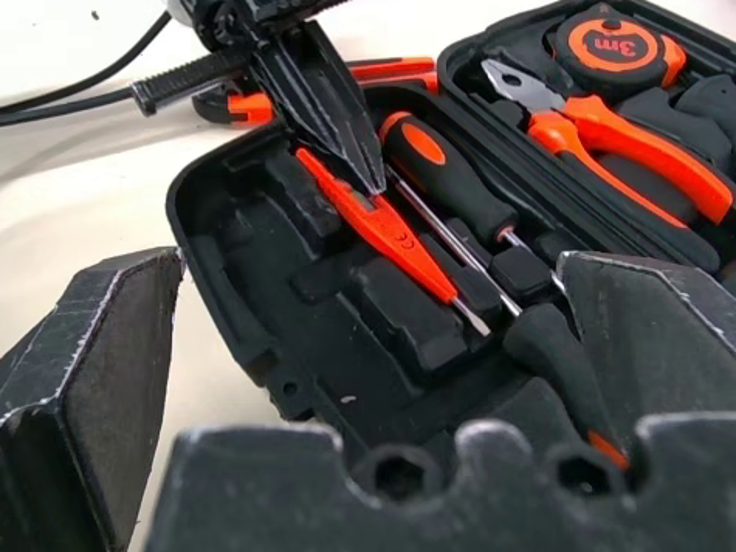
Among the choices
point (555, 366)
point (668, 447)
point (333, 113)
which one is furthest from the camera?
point (333, 113)

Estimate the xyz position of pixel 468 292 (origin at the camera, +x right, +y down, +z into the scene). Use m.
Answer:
(0.037, 0.006, 0.230)

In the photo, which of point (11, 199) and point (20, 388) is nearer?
point (20, 388)

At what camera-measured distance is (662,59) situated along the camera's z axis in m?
0.304

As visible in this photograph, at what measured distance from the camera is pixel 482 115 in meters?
0.280

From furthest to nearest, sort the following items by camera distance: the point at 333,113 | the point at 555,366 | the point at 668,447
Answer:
the point at 333,113 → the point at 555,366 → the point at 668,447

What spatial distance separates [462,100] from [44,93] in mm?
234

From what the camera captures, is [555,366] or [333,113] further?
[333,113]

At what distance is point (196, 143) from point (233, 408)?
0.146 metres

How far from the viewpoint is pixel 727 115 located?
11.03 inches

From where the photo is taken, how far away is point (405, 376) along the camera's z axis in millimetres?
225

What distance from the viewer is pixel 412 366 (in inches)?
8.68

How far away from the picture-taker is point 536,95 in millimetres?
294

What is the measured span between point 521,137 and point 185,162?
0.160 meters

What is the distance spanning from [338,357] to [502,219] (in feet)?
0.283

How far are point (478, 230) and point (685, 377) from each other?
0.592 feet

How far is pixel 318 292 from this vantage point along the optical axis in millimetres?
247

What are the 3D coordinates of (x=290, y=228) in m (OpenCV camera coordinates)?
(-0.033, -0.021, 0.264)

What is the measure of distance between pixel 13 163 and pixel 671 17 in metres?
0.349

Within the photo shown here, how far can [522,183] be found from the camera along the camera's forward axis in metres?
0.259

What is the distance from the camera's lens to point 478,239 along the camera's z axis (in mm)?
251

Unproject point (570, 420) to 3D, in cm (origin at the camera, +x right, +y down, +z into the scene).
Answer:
(6.5, 4.6, 20.1)
